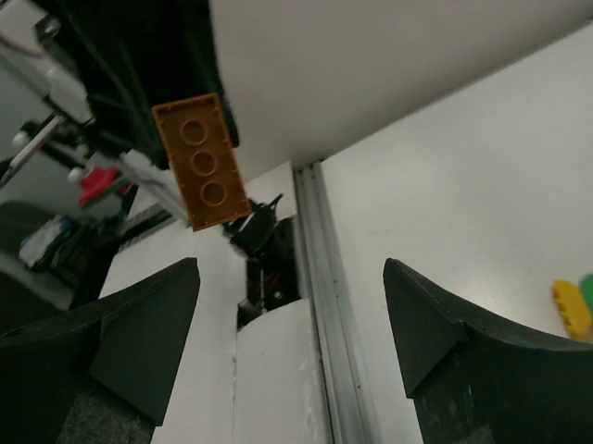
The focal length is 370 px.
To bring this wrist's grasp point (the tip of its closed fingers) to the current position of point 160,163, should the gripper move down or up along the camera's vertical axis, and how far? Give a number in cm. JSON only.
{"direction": "up", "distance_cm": 4.7}

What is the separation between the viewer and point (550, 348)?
58 mm

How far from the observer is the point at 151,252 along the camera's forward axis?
3.170 feet

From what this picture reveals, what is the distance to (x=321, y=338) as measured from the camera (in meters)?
0.55

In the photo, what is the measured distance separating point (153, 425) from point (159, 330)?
27 millimetres

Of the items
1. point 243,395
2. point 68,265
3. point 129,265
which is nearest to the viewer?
point 243,395

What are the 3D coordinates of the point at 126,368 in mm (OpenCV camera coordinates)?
(-44, 37, 89)

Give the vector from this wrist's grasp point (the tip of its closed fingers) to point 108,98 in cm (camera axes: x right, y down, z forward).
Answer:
(-10.7, -8.9, 5.8)

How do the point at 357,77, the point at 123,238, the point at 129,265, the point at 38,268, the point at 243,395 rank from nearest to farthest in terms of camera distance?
the point at 243,395 → the point at 357,77 → the point at 129,265 → the point at 123,238 → the point at 38,268

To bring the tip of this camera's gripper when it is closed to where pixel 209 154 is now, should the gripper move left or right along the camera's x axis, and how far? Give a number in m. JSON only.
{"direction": "left", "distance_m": 0.041}

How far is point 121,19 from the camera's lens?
0.21 meters

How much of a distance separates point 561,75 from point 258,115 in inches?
22.92

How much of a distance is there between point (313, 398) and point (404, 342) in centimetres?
41.9

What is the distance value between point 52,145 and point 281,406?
1.30 meters

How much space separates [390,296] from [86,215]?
2.94 m

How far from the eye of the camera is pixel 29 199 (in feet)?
7.98

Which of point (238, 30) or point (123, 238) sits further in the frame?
point (123, 238)

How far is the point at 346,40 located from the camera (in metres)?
0.72

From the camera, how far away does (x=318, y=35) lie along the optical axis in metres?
0.71

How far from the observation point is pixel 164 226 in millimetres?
1022

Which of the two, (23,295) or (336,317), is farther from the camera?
(23,295)

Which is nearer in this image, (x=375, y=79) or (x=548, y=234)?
(x=548, y=234)

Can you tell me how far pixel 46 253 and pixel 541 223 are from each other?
8.494 ft

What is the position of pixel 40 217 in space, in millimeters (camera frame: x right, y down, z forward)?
(-1852, -11, 2519)

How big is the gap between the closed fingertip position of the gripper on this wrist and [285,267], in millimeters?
517

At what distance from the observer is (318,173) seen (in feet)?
2.67

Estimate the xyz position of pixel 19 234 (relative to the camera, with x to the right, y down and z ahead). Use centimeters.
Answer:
(-190.1, 10.1, 239.9)
